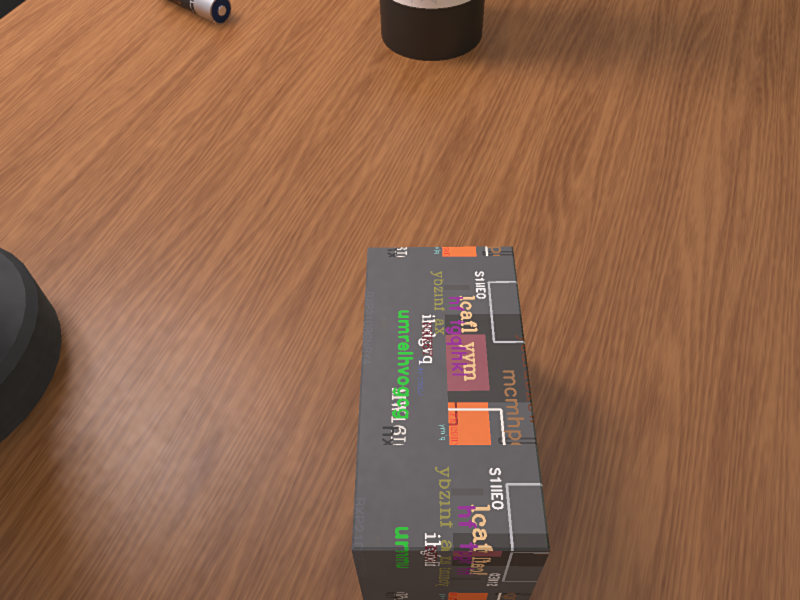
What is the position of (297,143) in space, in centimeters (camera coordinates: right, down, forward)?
(-6.6, -10.0, 44.6)

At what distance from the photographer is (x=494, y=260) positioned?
0.283 meters

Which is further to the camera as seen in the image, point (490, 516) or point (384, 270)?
point (384, 270)

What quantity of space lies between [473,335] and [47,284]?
249 millimetres

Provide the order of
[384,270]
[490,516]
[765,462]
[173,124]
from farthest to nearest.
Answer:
[173,124] → [765,462] → [384,270] → [490,516]

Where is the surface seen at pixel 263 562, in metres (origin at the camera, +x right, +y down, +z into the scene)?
(-0.055, 0.107, 0.282)

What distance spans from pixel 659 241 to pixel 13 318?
33.1cm

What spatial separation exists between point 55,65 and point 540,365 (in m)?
0.415

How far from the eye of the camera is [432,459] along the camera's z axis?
230 mm

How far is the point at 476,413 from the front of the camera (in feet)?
0.787

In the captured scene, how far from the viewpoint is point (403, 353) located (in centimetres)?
25.6

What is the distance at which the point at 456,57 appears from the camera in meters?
0.501

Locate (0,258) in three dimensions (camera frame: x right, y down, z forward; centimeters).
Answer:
(-19.7, -2.0, 34.2)

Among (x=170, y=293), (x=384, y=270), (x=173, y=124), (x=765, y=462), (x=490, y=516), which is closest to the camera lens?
(x=490, y=516)

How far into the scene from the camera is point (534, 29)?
1.711ft

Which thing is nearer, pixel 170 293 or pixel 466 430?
pixel 466 430

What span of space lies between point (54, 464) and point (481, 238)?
0.792 ft

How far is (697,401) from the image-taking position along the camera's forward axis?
1.060 ft

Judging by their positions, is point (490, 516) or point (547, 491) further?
point (547, 491)

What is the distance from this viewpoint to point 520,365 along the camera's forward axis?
0.252m

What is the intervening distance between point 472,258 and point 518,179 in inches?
6.01

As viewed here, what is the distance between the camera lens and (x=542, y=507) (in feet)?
0.717

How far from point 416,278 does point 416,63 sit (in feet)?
0.893
